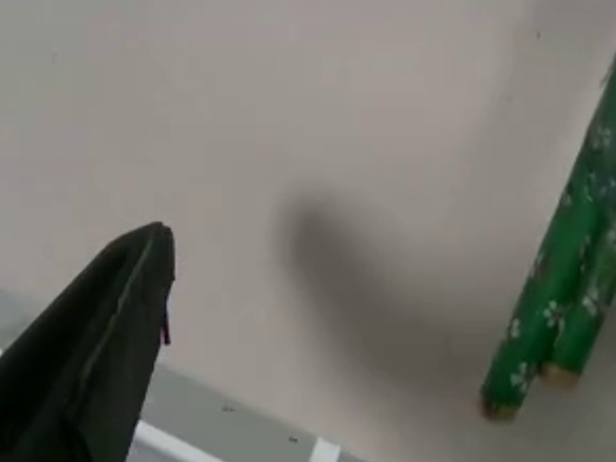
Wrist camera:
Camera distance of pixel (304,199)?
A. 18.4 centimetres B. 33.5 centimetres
A.
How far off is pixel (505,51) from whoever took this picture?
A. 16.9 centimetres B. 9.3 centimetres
A.
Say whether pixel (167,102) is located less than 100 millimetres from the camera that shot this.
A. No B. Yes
A.
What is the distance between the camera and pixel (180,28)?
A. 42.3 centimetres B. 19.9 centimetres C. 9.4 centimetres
B.
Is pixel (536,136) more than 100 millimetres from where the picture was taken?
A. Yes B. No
A.
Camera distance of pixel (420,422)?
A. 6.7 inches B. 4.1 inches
A.
